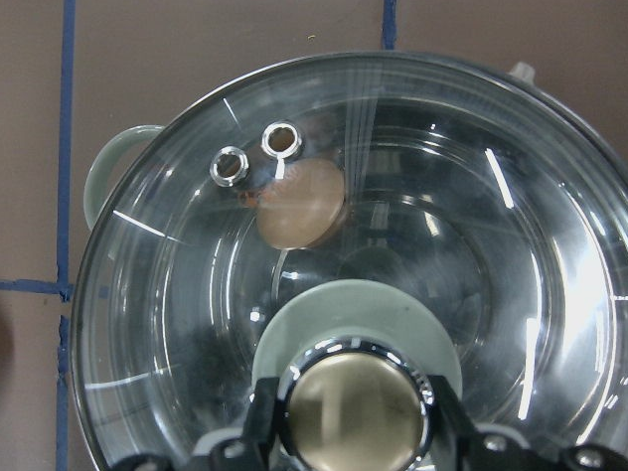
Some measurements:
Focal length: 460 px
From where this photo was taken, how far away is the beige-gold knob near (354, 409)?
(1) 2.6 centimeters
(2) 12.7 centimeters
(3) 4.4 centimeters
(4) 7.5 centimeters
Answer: (2)
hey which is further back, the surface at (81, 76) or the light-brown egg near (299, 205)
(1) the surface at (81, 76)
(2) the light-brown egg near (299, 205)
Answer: (1)
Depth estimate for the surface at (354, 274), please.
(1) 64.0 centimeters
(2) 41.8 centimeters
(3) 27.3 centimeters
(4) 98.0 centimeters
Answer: (3)
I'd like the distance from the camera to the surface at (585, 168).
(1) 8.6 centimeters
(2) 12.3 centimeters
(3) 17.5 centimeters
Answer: (3)
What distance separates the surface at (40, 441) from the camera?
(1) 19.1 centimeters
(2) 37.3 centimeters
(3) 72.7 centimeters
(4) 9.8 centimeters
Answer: (2)
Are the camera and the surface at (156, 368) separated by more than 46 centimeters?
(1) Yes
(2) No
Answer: (2)
